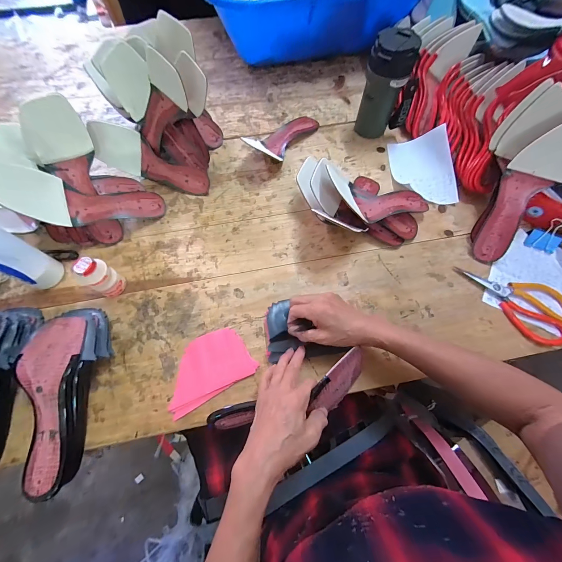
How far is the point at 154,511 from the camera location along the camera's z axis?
86.8 centimetres

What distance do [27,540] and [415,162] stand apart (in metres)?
1.563

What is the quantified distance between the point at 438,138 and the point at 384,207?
0.245 metres

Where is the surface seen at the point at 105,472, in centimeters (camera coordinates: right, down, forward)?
(-62.0, 67.7, 92.5)

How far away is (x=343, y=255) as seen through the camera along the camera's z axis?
1.660 ft

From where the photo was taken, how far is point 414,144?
606 mm

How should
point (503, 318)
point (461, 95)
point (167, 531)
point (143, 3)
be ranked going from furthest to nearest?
point (143, 3) > point (167, 531) > point (461, 95) > point (503, 318)

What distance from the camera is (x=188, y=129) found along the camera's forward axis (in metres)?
0.564

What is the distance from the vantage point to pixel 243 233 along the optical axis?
529mm

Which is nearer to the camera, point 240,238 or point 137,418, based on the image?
point 137,418

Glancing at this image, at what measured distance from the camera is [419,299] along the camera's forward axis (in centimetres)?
46.7

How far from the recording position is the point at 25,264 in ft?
1.400

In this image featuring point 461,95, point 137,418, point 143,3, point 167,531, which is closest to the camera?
point 137,418

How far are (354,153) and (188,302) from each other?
509 millimetres

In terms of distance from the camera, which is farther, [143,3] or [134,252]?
[143,3]

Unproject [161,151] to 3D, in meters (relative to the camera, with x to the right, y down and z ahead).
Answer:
(-0.256, -0.277, 0.558)

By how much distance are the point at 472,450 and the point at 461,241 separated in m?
0.433

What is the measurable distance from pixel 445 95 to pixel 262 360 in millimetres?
732

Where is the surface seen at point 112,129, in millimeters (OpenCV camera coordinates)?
(-343, -309, 532)

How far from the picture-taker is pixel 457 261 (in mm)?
501

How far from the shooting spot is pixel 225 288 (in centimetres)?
47.6

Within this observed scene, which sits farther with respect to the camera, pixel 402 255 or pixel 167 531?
pixel 167 531

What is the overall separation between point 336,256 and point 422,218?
205 millimetres
